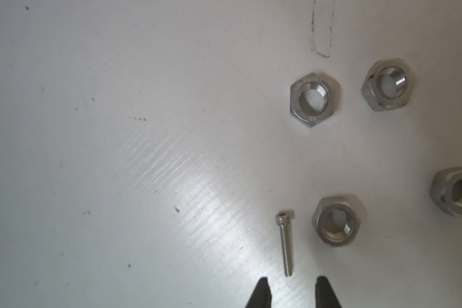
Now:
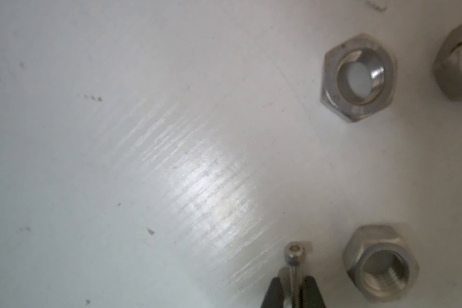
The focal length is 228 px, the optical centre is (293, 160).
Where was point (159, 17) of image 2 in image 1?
[185, 66]
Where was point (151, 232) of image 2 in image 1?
[177, 210]
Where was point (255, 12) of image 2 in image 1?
[247, 61]
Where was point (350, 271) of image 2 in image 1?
[316, 228]
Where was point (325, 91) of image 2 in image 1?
[292, 108]
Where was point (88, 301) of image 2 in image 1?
[130, 264]
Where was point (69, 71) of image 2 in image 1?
[125, 102]
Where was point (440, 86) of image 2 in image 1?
[367, 102]
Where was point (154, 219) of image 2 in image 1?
[180, 200]
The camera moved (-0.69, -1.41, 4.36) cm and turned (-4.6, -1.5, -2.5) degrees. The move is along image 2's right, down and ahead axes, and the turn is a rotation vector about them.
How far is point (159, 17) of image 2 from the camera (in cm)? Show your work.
Same point in image 1: (185, 66)
Lens distortion: small, but non-square pixels can throw off triangulation
Depth by eye ≈ 8.3 cm
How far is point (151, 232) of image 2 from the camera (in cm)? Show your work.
Same point in image 1: (177, 210)
Lens distortion: small
Without the rotation = (177, 210) rotated by (4.6, 1.5, 2.5) degrees = (184, 186)
Shift in y = 186 - 232 = -46 px
Pixels from centre = 186 - 160 = 26 px
Depth = (focal length · move down - pixels from centre · move ahead) / shift = (228 · (-1.41) - 26 · 4.36) / (-46) = (-321.48 - 113.36) / (-46) = -434.84 / (-46) = 9.5 cm
